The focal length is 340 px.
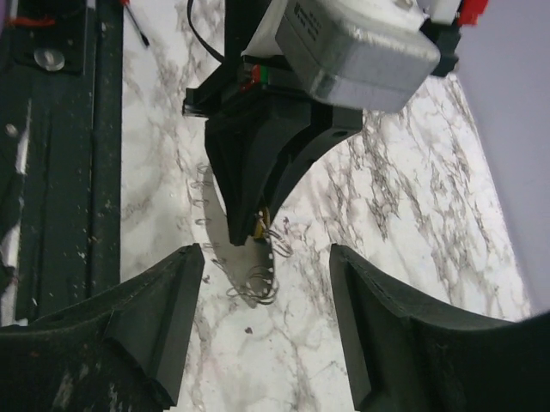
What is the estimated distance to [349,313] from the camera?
4.08 inches

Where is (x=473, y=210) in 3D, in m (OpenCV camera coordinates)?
(0.376, 0.004, 0.643)

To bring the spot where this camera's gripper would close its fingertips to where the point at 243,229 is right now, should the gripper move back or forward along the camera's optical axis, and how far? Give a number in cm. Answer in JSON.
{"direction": "forward", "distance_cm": 7.3}

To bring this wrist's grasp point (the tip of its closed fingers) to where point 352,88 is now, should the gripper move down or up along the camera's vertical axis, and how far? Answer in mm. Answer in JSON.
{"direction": "up", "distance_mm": 57}

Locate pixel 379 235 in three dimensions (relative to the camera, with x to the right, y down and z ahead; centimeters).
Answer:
(15.9, 4.2, 52.6)

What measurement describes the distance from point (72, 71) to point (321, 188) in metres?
0.358

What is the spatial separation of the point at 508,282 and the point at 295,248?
0.447m

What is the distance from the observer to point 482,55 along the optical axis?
0.733 metres

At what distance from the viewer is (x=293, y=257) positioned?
45.3 cm

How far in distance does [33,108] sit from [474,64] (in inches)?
33.00

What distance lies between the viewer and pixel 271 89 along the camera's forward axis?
145 mm

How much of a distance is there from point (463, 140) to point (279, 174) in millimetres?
647

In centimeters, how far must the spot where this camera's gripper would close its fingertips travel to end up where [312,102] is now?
7.8

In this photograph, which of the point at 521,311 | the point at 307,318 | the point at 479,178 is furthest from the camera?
the point at 479,178

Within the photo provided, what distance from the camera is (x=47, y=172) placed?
363 millimetres

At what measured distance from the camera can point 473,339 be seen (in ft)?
0.138

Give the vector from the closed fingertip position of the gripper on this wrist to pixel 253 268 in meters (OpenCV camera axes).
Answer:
(-0.025, 0.056, 0.276)

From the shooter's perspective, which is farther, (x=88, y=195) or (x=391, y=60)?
(x=88, y=195)

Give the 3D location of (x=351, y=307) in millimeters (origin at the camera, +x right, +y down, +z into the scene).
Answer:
(22, 30, 100)

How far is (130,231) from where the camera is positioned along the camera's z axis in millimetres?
378

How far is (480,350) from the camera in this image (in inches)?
1.62

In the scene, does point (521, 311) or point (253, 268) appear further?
point (521, 311)

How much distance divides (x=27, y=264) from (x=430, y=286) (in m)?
0.542

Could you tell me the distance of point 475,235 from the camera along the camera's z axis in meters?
0.623

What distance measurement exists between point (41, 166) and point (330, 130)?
34.4cm

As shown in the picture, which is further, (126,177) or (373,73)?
(126,177)

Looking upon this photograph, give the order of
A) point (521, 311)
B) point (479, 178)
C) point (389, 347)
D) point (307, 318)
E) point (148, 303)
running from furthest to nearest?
point (479, 178)
point (521, 311)
point (307, 318)
point (148, 303)
point (389, 347)
